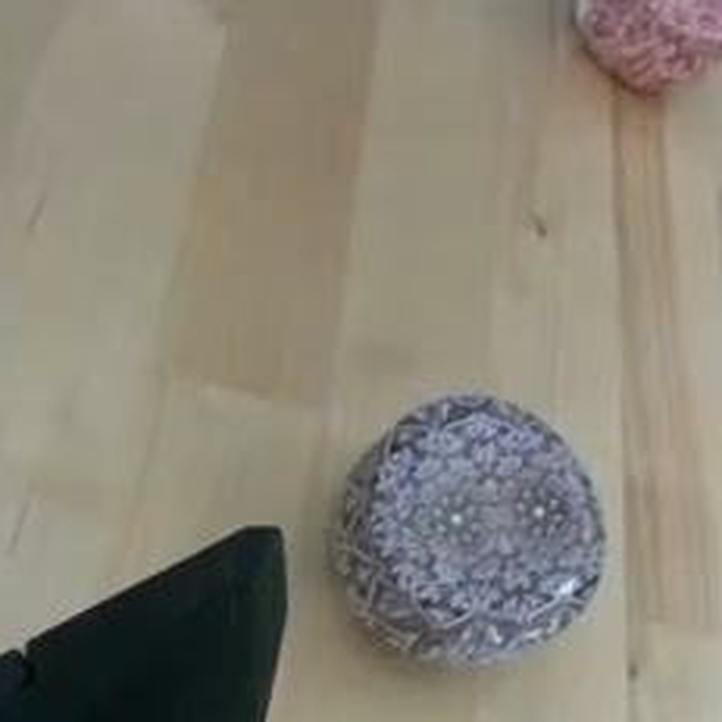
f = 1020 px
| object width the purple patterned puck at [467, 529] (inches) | 2.6 |
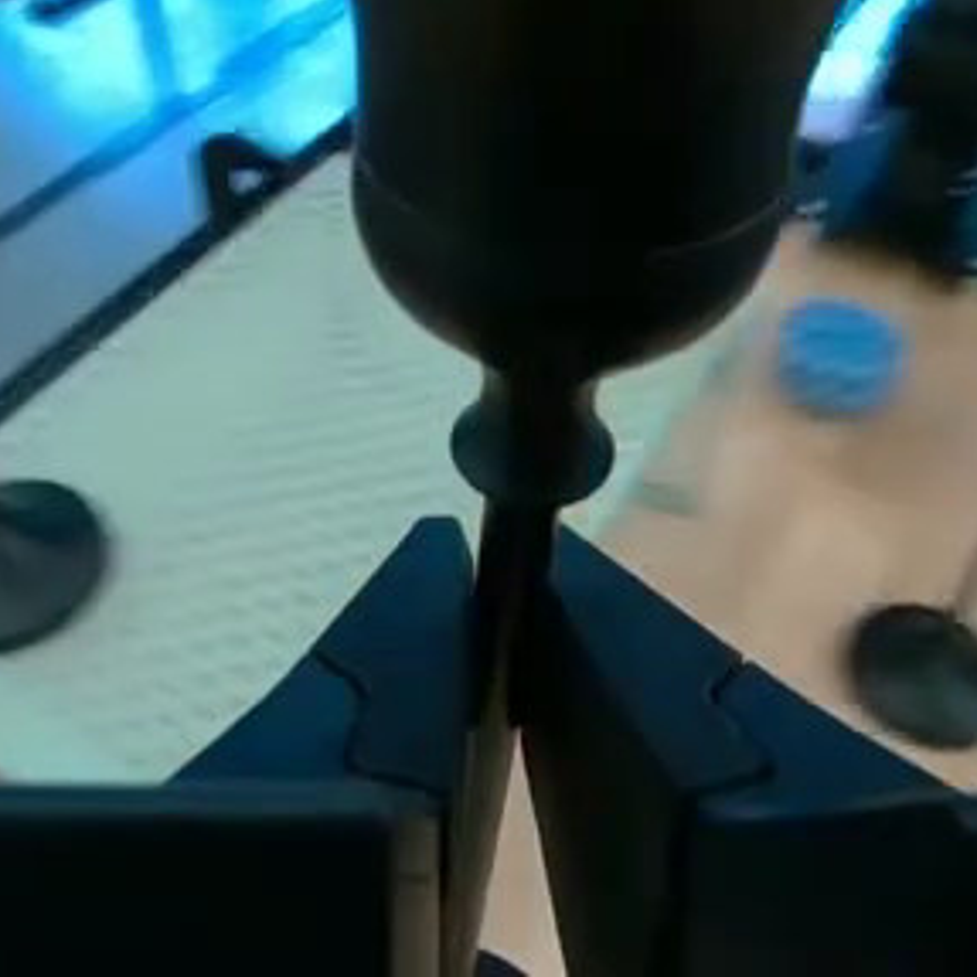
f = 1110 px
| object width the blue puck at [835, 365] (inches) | 2.4 |
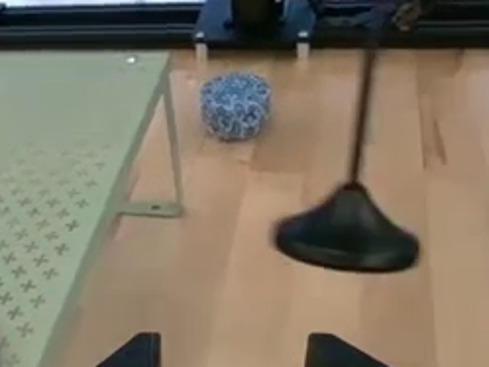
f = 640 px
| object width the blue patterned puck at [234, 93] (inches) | 2.3 |
